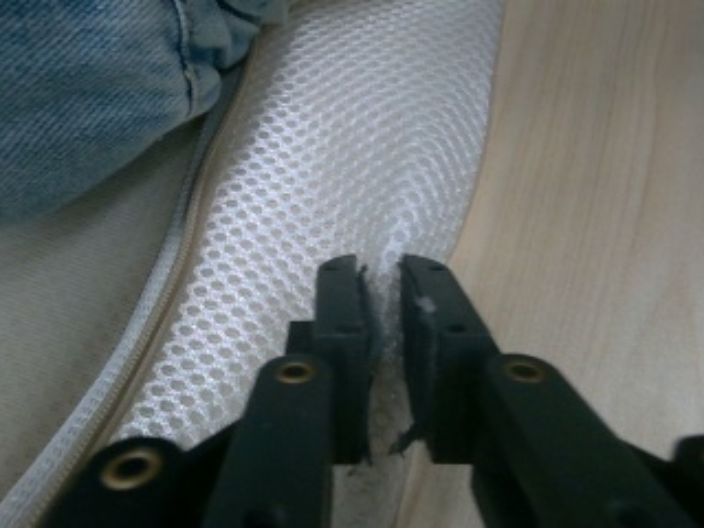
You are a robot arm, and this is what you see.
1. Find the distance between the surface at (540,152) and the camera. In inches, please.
5.0 inches.
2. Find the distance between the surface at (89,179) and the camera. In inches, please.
3.9 inches.
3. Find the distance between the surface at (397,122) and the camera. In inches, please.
4.5 inches.
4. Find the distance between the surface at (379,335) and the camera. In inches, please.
3.7 inches.
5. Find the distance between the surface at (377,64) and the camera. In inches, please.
4.8 inches.
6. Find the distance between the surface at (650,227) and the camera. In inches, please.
4.9 inches.
